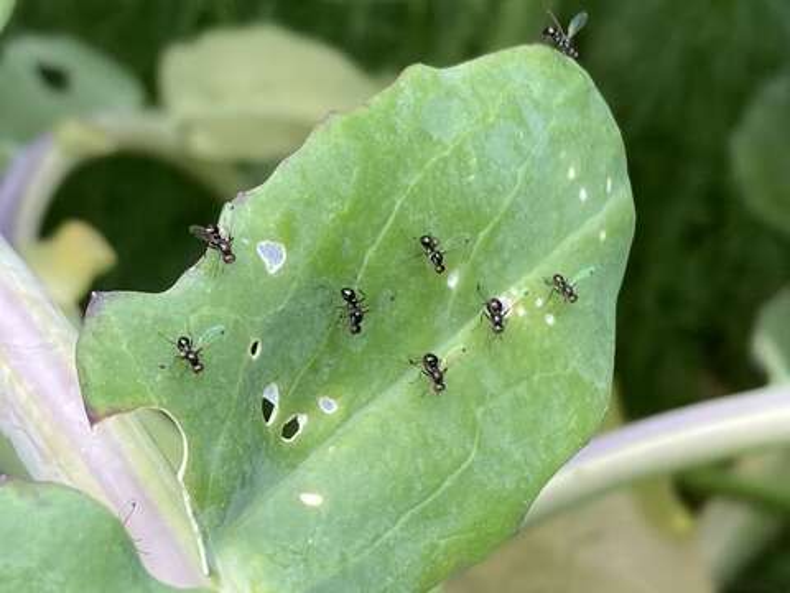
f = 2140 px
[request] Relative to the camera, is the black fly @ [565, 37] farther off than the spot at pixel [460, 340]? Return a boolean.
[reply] true
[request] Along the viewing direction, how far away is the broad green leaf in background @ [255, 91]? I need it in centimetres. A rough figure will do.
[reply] 26 cm.
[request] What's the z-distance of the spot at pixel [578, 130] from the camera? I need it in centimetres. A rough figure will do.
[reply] The spot at pixel [578, 130] sits about 17 cm away.
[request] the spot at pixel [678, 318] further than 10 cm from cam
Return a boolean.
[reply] true
